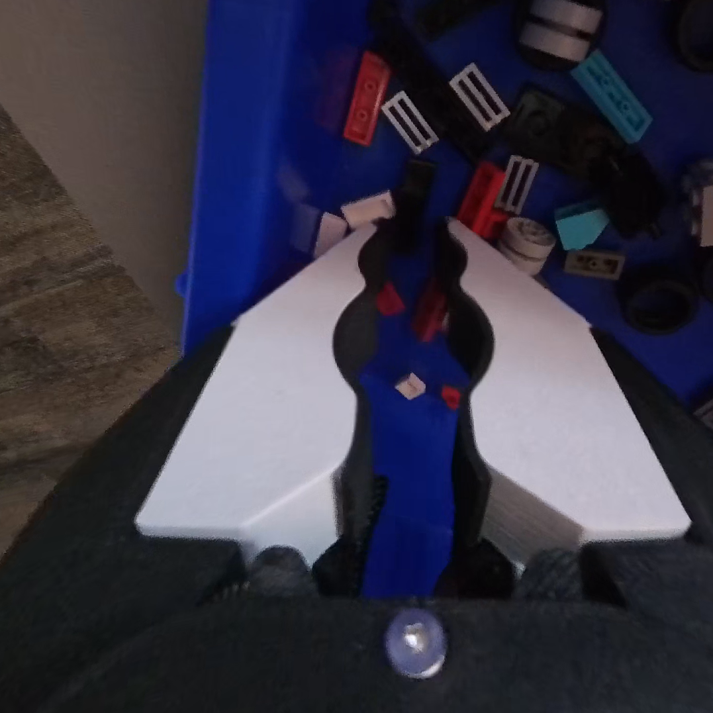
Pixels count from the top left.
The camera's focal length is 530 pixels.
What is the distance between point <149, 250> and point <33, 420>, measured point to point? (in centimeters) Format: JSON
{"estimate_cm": 186.3}

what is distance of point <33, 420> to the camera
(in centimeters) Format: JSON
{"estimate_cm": 181.3}

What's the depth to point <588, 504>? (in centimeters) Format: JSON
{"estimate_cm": 6.8}

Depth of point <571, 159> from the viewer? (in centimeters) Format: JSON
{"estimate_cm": 12.8}

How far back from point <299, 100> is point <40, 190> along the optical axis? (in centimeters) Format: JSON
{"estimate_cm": 110.3}

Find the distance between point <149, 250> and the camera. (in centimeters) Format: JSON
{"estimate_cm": 19.7}

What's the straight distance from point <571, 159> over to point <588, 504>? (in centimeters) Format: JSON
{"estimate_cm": 9.6}

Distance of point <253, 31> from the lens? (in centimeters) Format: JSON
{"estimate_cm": 8.9}

